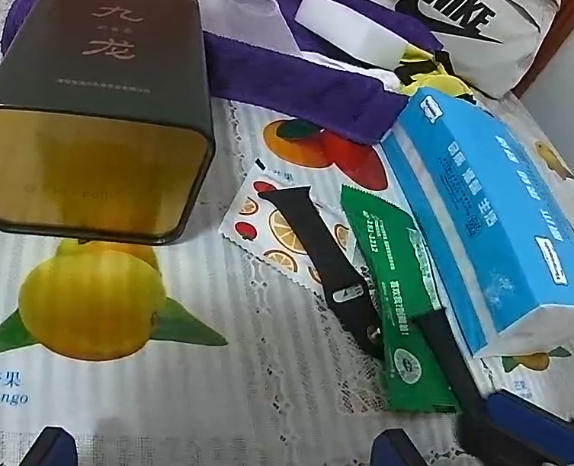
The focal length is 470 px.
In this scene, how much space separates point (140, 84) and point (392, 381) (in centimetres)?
15.1

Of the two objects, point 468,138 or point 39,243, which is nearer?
point 39,243

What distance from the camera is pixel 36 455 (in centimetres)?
8.3

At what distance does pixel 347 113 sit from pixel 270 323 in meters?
0.162

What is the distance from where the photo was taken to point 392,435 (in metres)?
0.105

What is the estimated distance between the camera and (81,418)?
0.129 meters

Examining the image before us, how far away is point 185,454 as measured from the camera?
0.447ft

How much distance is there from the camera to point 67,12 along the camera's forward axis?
16.4 cm

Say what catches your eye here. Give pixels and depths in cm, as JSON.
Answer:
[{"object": "purple towel", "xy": [293, 66], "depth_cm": 26.5}, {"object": "dark tin box", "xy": [94, 110], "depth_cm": 13.2}]

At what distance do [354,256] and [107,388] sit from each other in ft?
0.449

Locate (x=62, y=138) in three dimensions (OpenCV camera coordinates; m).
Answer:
(-0.069, -0.032, 0.135)

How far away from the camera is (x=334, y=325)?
199 millimetres

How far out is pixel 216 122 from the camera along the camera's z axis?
0.255m

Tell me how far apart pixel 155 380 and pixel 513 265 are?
168mm

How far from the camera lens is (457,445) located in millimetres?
186

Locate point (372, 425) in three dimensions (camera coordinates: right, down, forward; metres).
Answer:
(0.036, 0.075, 0.174)

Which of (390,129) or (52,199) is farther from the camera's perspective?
(390,129)

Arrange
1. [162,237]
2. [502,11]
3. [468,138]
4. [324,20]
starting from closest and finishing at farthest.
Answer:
[162,237], [468,138], [324,20], [502,11]
